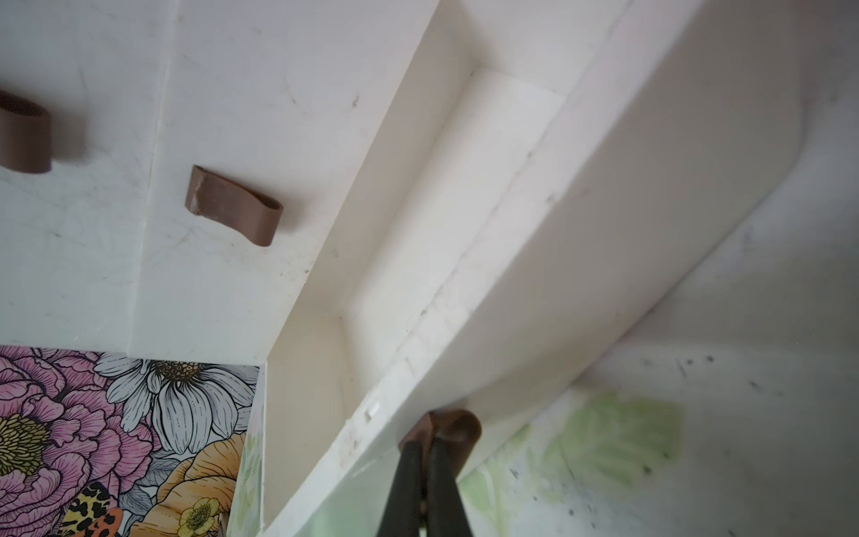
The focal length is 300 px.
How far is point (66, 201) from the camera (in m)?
0.115
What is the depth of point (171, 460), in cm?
53.0
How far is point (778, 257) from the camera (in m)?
0.084
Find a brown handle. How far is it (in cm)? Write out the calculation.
Location: (219, 198)
Endpoints: (224, 224), (240, 185)
Apparent size = sqrt((240 - 224)^2 + (224 - 185)^2) = 42 px
Actual size: about 1.8 cm
Depth = focal length * actual size / apparent size = 300 * 1.8 / 42 = 12.9 cm
